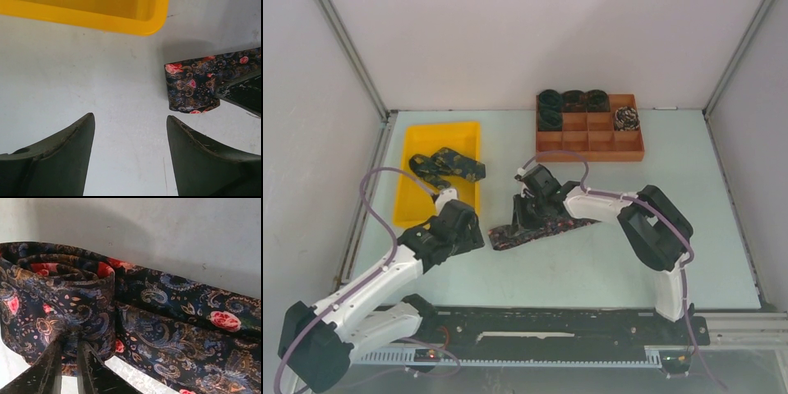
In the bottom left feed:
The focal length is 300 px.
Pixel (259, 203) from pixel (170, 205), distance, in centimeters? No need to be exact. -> 3
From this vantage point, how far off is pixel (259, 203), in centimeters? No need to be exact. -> 11
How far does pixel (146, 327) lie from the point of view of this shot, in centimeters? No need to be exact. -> 15
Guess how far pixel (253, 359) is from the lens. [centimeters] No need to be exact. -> 13
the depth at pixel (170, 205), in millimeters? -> 129
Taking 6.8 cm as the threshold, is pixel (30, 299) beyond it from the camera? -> yes
